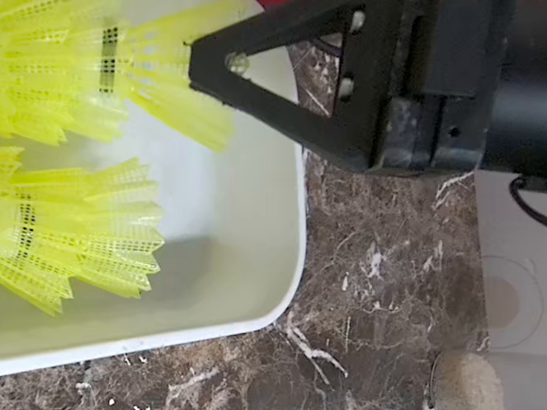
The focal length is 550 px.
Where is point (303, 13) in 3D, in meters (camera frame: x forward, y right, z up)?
(0.224, 0.008, 0.065)

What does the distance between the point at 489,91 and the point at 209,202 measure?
19.1 centimetres

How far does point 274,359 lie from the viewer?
1.274 ft

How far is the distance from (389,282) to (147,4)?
324 millimetres

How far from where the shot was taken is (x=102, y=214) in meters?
0.231

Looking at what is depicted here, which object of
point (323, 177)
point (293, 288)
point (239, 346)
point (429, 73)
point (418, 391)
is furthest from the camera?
point (418, 391)

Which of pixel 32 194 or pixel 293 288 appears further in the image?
pixel 293 288

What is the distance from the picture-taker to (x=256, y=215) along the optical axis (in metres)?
0.326

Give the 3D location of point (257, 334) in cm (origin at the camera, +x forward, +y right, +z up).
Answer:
(37.9, -1.2, -8.4)

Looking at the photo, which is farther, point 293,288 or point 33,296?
point 293,288

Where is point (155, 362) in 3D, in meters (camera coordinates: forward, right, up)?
(0.309, -0.069, -0.086)

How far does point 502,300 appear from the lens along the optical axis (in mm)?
722

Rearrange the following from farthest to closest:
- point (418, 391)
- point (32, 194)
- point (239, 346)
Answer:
1. point (418, 391)
2. point (239, 346)
3. point (32, 194)

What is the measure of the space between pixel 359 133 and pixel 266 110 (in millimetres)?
37

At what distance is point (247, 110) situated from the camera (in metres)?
0.231

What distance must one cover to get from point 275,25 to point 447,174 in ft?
0.271

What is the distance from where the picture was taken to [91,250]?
227mm

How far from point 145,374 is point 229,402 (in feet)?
0.235

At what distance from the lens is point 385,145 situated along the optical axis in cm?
19.4

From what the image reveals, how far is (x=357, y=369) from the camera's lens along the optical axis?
466mm

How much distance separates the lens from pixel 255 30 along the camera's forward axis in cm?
23.0

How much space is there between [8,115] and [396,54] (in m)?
0.149
